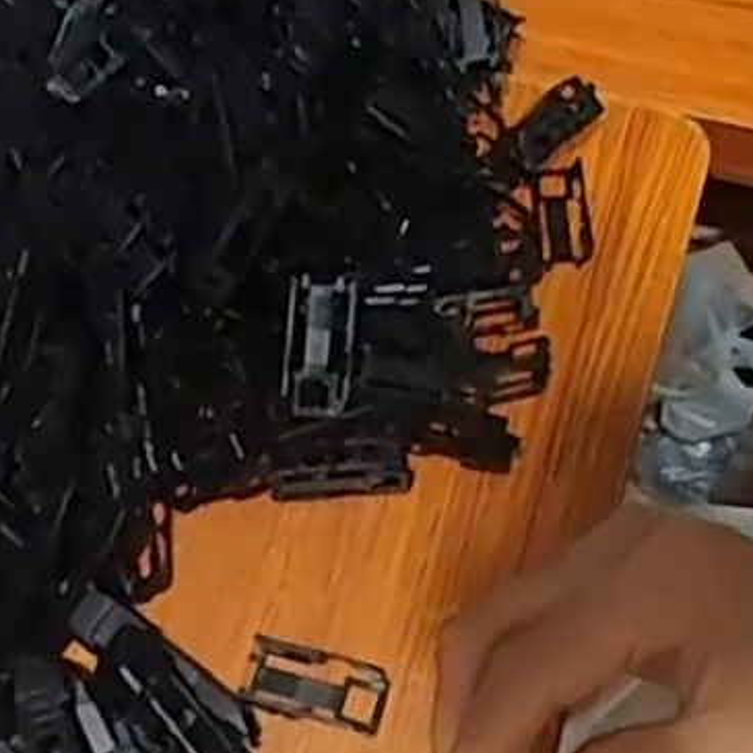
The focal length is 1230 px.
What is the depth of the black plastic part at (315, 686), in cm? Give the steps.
Endpoints: (250, 670), (387, 703)
True size: about 4.0 cm
Size in pixels = sqrt((387 - 250)^2 + (703 - 670)^2) = 141 px
Distance = focal length * true size / size in pixels = 1230 * 4.0 / 141 = 34.9 cm
